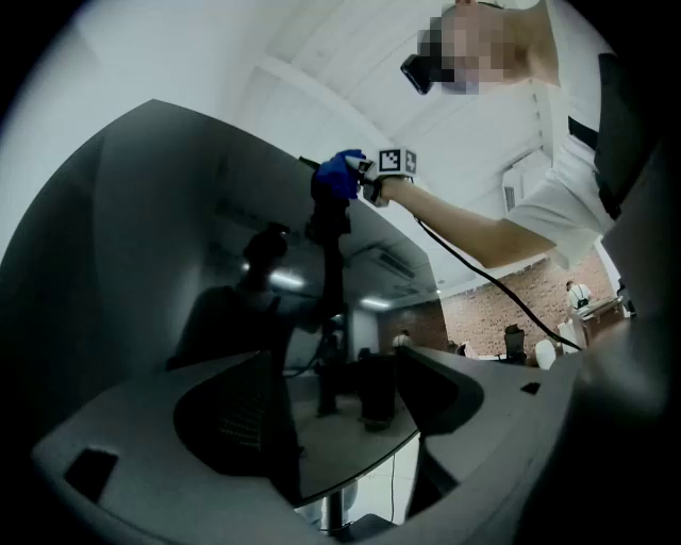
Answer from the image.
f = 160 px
Depth estimate for the point at (482, 184), please. Answer in a sentence.
I'd estimate 1.63 metres.
How far off is the point at (471, 164) from whoever took this picture? Answer in a sentence.
I'd estimate 1.41 metres.
From the point at (375, 188), how far is the point at (475, 207)? Tell me briefly.
Somewhere around 2.69 metres.
Which sits in front relative to the camera, the point at (439, 154) or the point at (395, 195)? Answer in a sentence.
The closer one is the point at (395, 195).
Please report the distance between the lens and the point at (472, 304). Tell me briefly.
Close to 4.04 metres.
